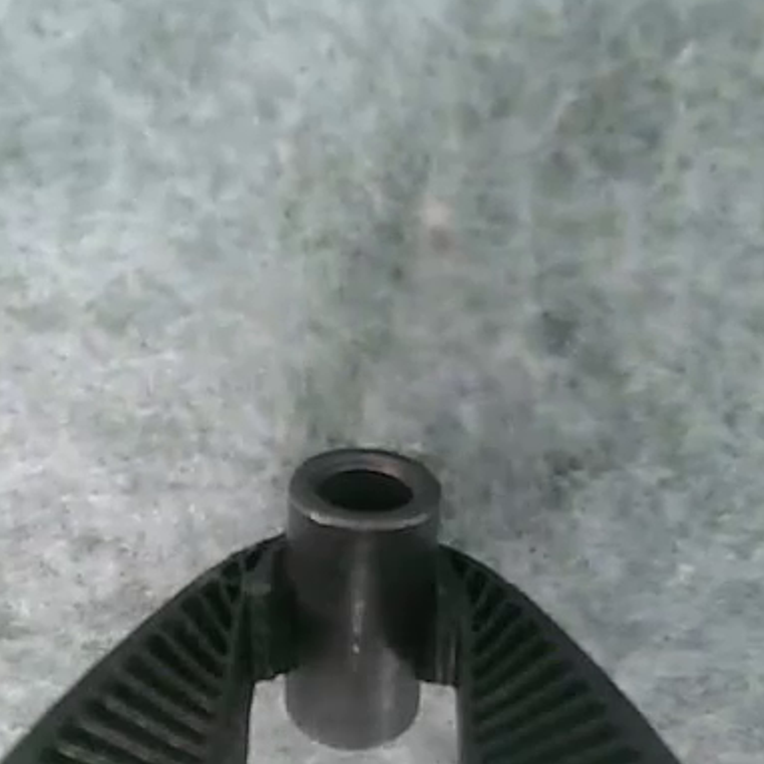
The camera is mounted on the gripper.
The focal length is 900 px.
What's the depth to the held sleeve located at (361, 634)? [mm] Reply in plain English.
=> The distance from the camera to the held sleeve located at (361, 634) is 111 millimetres.
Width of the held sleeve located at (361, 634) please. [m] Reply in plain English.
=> A grasp on the held sleeve located at (361, 634) requires a jaw opening of about 0.018 metres.
